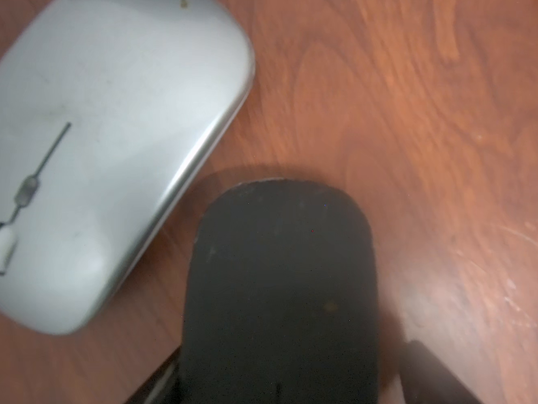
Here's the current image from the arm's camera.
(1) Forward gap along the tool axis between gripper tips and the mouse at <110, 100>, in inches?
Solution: 0.6 inches
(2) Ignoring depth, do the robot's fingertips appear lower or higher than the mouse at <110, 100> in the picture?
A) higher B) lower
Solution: B
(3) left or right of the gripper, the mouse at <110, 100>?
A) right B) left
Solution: B
